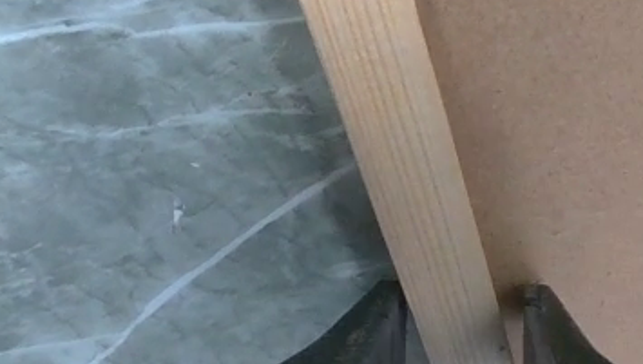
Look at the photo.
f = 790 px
the spot at pixel [542, 212] observed depth ... 0.138 m
the spot at pixel [176, 91] depth (from camera) ... 0.129 m
depth reading for the spot at pixel [259, 142] ... 0.134 m
